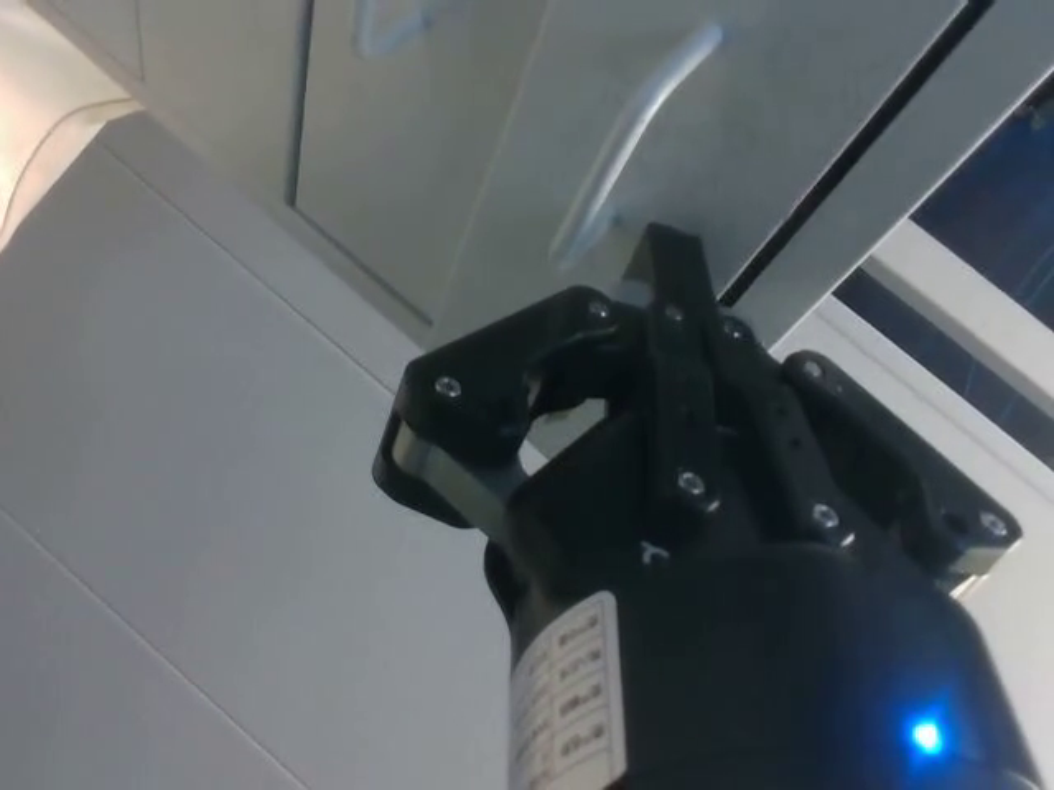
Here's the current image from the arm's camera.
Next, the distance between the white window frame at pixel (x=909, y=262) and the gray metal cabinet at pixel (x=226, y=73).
About 1.616 m.
